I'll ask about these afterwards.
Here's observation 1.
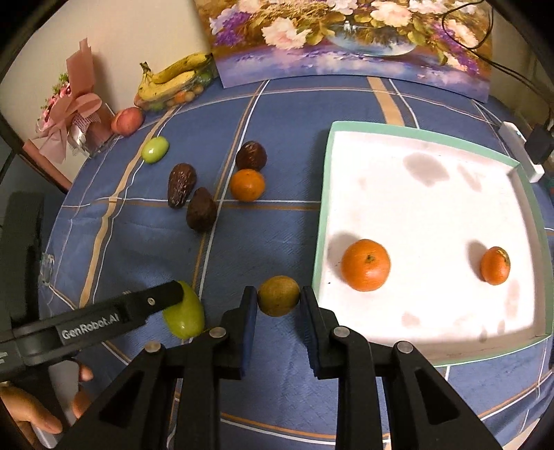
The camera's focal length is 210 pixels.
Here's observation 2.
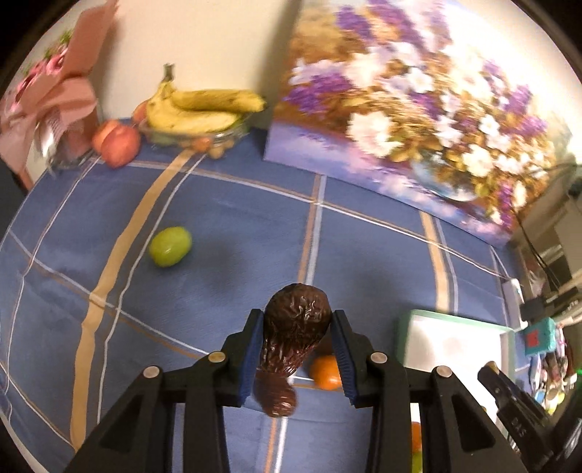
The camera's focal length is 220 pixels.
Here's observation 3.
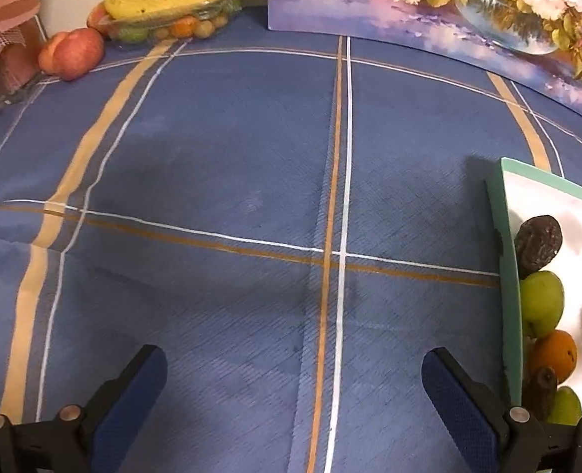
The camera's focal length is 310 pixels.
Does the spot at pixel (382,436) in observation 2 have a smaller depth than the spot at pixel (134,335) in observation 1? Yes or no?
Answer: Yes
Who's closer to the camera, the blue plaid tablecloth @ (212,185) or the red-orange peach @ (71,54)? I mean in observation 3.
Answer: The blue plaid tablecloth
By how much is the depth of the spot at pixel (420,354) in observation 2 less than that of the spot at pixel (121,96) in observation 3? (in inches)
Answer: 1.5 inches
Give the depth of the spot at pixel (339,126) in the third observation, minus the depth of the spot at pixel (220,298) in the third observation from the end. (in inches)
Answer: 2.1 inches
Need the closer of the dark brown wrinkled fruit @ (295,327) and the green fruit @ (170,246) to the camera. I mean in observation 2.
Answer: The dark brown wrinkled fruit
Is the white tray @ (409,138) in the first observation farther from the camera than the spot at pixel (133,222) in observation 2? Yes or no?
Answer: No
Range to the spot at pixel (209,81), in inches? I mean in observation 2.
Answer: Approx. 11.3 inches
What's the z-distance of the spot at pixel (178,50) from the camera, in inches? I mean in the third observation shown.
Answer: Approx. 12.2 inches
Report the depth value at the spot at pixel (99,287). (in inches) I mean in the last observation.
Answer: Approx. 7.0 inches
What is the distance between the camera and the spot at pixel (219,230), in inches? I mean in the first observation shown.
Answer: Approx. 8.4 inches
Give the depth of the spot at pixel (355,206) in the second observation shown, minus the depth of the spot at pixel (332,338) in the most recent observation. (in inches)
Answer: 6.1 inches
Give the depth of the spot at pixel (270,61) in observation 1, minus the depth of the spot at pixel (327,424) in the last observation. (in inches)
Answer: 6.1 inches
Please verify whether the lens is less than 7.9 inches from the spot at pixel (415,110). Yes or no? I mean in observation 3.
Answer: No
